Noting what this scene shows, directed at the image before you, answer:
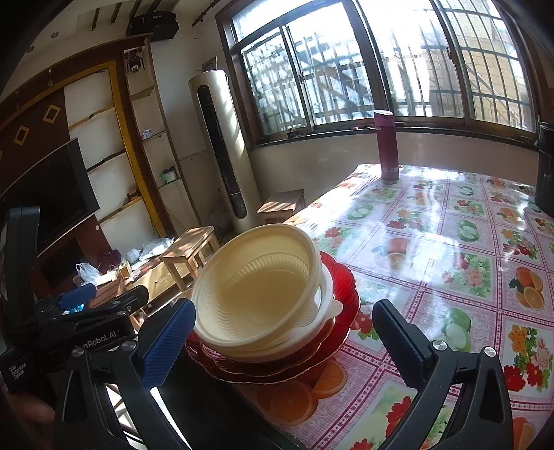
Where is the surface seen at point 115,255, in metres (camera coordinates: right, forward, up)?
(-1.498, 1.481, -0.153)

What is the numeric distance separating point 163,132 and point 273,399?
2120 millimetres

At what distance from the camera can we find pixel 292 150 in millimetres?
1772

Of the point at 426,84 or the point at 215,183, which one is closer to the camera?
the point at 426,84

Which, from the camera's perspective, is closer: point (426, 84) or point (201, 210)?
point (426, 84)

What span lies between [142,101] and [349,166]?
6.385ft

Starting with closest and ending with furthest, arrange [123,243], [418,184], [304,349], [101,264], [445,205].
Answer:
1. [304,349]
2. [445,205]
3. [418,184]
4. [101,264]
5. [123,243]

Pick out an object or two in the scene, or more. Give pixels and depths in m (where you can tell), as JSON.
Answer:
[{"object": "fruit-patterned cloth", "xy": [450, 242], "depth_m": 0.286}, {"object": "dark container", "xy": [545, 166]}, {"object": "purple bottle", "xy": [387, 149], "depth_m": 0.562}]

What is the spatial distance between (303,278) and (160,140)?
6.631 ft

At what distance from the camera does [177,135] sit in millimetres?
1670

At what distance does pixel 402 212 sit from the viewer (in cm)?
41.8

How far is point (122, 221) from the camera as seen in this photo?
1543mm

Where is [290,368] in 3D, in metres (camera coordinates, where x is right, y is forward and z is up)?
(0.007, 0.169, -0.119)

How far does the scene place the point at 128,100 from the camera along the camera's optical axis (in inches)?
48.98

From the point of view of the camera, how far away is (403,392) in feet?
0.434

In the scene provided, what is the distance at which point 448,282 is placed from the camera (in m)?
0.223

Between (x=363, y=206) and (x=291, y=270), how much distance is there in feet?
1.064

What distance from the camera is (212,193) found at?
2119 millimetres
